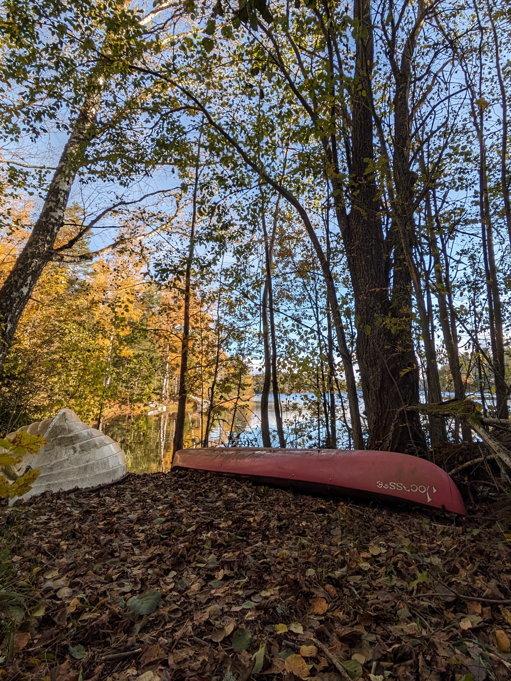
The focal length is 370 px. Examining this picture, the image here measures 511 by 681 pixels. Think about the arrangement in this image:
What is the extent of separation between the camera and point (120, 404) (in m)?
14.1

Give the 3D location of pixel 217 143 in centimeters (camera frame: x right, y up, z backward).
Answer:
(-52, 279, -487)

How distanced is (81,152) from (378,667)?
639 centimetres

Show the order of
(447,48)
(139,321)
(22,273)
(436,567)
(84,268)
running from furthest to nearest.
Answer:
1. (84,268)
2. (139,321)
3. (22,273)
4. (447,48)
5. (436,567)

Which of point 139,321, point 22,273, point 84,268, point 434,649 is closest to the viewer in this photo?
point 434,649

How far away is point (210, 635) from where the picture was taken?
1823 millimetres

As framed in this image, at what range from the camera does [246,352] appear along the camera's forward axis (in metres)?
8.62

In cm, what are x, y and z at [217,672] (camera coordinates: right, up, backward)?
(-14, -121, -162)

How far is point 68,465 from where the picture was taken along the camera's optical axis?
13.9 ft

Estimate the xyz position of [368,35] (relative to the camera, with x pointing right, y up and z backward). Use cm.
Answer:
(84, 227, -242)

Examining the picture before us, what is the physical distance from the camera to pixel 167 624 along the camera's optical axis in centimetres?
194

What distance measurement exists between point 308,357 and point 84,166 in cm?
551

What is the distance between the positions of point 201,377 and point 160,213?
3778 millimetres

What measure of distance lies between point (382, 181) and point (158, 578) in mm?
4069

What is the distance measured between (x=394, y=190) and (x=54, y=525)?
4.45 meters

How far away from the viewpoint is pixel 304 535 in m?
2.94

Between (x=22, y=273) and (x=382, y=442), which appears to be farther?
(x=22, y=273)

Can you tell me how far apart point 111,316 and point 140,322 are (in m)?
2.38

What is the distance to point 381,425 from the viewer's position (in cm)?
440

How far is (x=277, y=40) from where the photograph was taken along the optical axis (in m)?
5.23

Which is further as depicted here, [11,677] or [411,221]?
[411,221]

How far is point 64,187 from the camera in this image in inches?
237

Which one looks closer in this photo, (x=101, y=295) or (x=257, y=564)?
(x=257, y=564)
